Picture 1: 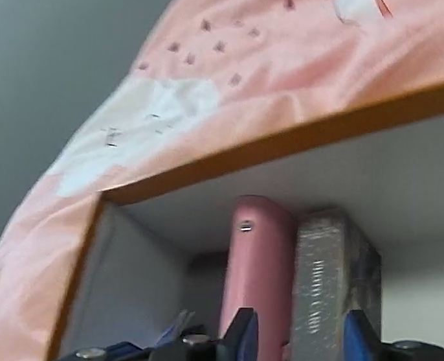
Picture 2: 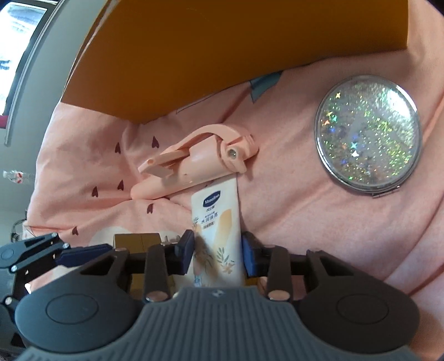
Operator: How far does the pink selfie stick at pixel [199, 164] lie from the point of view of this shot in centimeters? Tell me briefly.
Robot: Roughly 15.9 centimeters from the viewpoint.
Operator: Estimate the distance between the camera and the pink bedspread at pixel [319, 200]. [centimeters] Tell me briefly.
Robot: The depth is 11.1 centimeters.
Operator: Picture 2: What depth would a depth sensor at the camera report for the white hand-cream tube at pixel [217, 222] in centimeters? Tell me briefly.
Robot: Looks like 14.7 centimeters.
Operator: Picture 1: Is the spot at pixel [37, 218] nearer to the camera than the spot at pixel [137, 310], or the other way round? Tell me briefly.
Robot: The closer one is the spot at pixel [137, 310].
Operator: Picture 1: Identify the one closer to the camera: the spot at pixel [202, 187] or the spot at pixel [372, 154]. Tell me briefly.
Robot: Looks like the spot at pixel [372, 154].
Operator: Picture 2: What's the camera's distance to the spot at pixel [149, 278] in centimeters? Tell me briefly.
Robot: 6.7 centimeters or so.
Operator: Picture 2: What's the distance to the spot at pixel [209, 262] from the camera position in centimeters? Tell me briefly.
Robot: Somewhere near 13.6 centimeters.
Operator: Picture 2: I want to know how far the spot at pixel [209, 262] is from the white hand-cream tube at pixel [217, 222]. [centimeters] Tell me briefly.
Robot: Estimated: 2.9 centimeters.
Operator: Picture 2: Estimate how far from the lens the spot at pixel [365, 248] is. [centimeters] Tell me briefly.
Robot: Roughly 8.5 centimeters.
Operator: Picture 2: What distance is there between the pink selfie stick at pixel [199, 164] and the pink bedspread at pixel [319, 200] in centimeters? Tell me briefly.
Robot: The distance is about 9.1 centimeters.
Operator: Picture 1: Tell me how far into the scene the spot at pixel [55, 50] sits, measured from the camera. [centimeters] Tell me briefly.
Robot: 129.8 centimeters, roughly.
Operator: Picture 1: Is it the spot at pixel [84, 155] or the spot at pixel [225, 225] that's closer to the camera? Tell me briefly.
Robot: The spot at pixel [225, 225], it seems.
